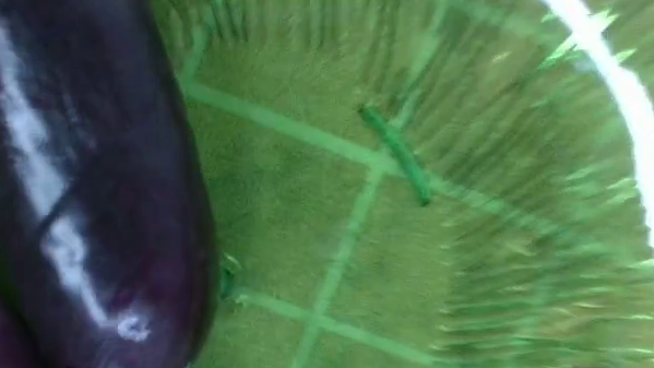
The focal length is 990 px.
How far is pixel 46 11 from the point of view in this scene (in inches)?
5.76

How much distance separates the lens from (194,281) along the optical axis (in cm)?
15.9

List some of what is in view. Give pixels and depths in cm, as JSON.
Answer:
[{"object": "eggplant", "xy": [69, 105], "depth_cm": 14.8}]

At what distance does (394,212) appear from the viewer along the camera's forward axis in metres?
0.203

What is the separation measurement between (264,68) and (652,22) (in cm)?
7.6

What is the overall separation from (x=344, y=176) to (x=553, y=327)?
56mm

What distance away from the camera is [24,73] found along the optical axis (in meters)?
0.147

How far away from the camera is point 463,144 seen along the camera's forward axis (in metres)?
0.201

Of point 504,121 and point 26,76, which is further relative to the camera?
point 504,121

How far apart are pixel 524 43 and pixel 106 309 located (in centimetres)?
9.8

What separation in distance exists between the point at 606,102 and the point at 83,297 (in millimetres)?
111

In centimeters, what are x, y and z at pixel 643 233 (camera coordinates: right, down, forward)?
(6.6, 1.0, 20.8)

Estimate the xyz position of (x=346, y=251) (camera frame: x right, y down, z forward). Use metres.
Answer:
(0.004, 0.014, 0.203)

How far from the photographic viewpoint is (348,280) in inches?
8.06

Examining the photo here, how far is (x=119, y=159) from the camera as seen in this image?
0.495 feet

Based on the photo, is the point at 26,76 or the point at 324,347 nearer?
the point at 26,76

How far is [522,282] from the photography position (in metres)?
0.209
